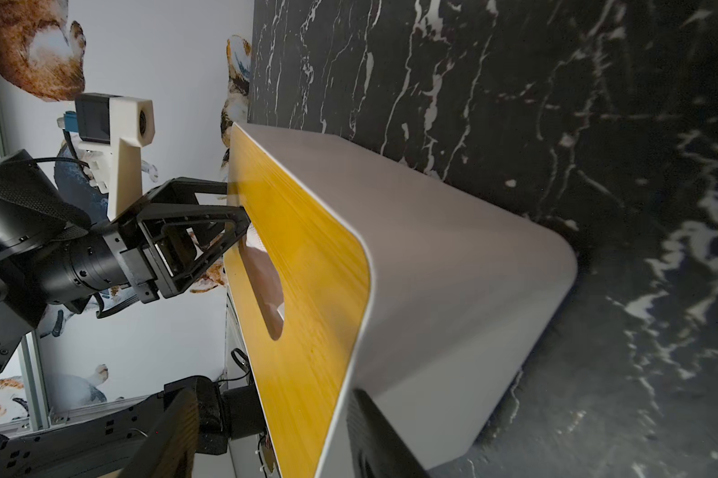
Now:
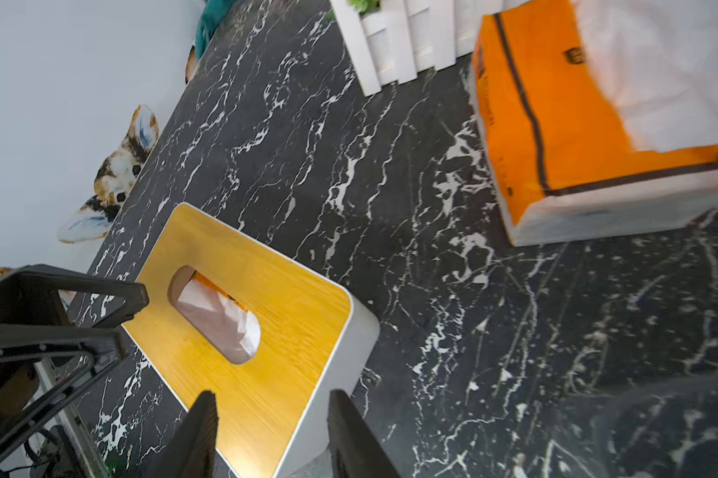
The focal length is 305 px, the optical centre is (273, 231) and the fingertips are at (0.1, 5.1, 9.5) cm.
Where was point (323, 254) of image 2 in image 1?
[420, 124]
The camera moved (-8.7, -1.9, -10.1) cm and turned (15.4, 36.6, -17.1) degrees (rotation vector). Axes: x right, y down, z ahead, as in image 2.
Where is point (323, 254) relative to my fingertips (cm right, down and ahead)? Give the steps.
In image 1: (420, 124)
Lens distortion: small
Corrected for the turn = (420, 124) rotated by (-15.4, -36.6, 17.1) degrees = (224, 231)
Shift in x = 224 - 323 = -99 px
Pixels from centre = 224 - 273 = -49 px
Depth = (focal length * move right - pixels from centre * move ahead) / shift = (305 * (-8.7) - (-49) * (-10.1)) / (-99) = (-2653.5 - 494.9) / (-99) = -3148.4 / (-99) = 31.8 cm
Right of the camera ≈ 5.2 cm
Down from the camera ≈ 2.2 cm
Offset = (right, down, depth) - fingertips = (5.2, 2.2, 31.8) - (0.1, 5.1, 9.5) = (5.1, -2.9, 22.3) cm
Between the fingers? no
